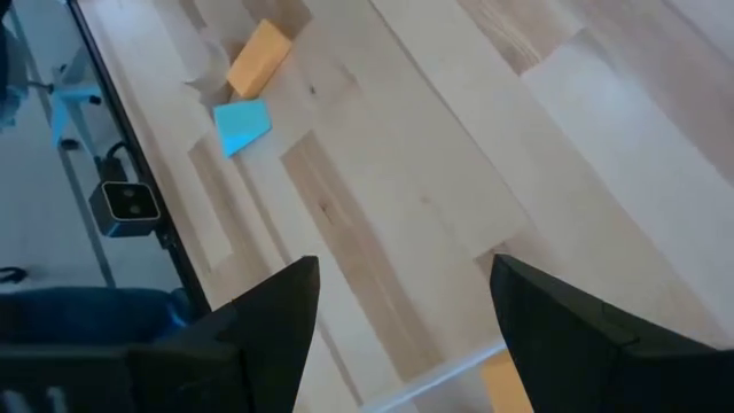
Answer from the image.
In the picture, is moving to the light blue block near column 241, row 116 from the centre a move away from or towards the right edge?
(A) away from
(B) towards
A
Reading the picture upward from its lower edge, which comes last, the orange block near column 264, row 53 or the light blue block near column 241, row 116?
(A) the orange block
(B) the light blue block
A
